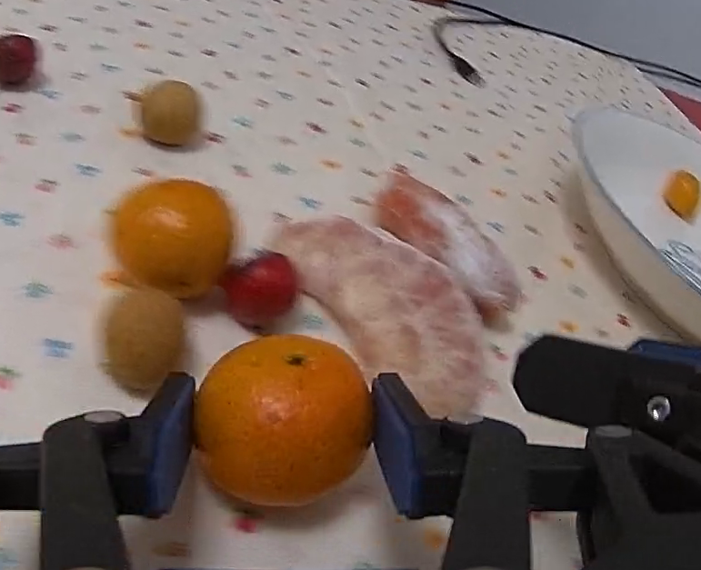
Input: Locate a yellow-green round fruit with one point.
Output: 172,113
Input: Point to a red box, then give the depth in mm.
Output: The camera can't see the red box from here.
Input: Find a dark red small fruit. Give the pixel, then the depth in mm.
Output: 13,58, 248 mm
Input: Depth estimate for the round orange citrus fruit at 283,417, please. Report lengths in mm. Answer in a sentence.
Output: I'd say 138 mm.
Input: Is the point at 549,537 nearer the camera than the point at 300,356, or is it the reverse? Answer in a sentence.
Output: The point at 300,356 is closer.
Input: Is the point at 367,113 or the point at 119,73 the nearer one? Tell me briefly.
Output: Looks like the point at 119,73.
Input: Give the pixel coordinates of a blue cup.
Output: This image doesn't seem to have a blue cup in it.
